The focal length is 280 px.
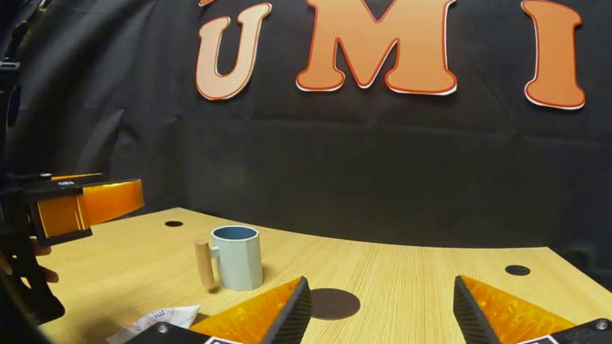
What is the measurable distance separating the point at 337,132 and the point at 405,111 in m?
0.161

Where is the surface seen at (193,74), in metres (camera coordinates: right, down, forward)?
(-0.390, -0.346, 0.808)

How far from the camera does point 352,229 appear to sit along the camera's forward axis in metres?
0.652

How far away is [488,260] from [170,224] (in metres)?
0.806

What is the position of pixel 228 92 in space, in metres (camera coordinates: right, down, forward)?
(-0.227, -0.245, 0.733)

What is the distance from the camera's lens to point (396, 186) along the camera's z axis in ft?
1.899

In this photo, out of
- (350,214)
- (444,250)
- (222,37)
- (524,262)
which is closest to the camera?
(524,262)

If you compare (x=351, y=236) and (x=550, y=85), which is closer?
(x=550, y=85)

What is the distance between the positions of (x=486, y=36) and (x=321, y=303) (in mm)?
639

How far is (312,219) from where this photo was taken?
27.25 inches

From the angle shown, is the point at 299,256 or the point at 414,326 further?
the point at 299,256

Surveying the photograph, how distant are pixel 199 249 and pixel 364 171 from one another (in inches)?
15.59

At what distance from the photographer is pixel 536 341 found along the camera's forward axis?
0.164ft

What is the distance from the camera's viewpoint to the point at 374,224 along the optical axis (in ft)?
2.050

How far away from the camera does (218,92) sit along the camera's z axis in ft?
2.473

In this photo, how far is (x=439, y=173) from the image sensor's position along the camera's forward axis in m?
0.530

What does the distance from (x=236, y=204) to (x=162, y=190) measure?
0.335m

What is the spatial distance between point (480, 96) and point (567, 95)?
207 millimetres

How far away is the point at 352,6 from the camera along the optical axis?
1.719 feet

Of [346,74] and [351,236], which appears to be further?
[351,236]

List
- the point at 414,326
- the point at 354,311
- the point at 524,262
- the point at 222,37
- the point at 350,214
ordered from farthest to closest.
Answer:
the point at 222,37, the point at 350,214, the point at 524,262, the point at 354,311, the point at 414,326

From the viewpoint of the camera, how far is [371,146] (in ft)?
1.911

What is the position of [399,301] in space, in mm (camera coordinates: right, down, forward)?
(129, 228, 363)
